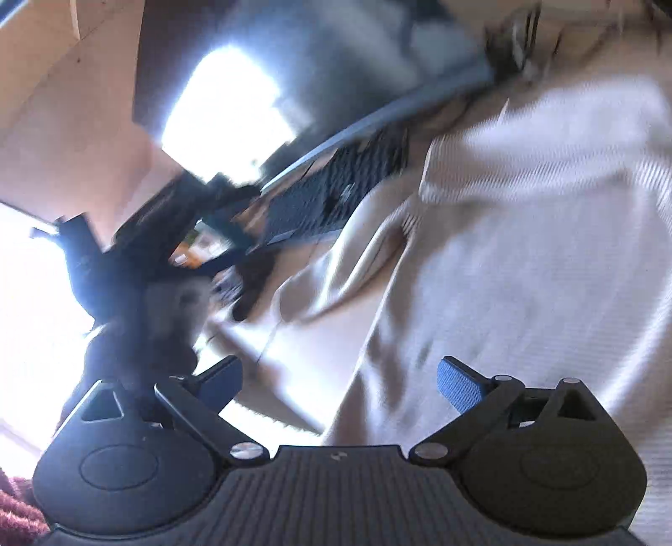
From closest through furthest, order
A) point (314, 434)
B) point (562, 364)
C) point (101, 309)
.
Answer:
point (562, 364) → point (101, 309) → point (314, 434)

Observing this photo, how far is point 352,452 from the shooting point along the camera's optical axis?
56 mm

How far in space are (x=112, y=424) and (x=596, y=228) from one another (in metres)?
0.268

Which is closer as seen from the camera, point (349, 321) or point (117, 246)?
point (117, 246)

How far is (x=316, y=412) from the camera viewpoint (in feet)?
1.006

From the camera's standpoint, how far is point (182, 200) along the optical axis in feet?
0.666

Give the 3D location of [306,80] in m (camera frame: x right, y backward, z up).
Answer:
(-0.040, -0.305, 0.236)

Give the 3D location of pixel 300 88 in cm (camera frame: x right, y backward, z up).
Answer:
(-4.8, -32.2, 23.6)

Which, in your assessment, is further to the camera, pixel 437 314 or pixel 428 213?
pixel 428 213

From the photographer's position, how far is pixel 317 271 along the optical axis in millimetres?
405

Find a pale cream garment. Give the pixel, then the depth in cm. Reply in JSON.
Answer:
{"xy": [525, 261], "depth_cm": 20.4}

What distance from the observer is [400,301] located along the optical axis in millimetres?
292

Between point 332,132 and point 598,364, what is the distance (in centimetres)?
37.4

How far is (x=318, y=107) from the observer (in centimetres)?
33.9

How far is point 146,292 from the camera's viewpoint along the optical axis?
0.196 metres

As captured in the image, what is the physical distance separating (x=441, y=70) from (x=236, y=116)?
0.342 metres

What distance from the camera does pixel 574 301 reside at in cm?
16.1

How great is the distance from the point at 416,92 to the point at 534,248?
0.179 m
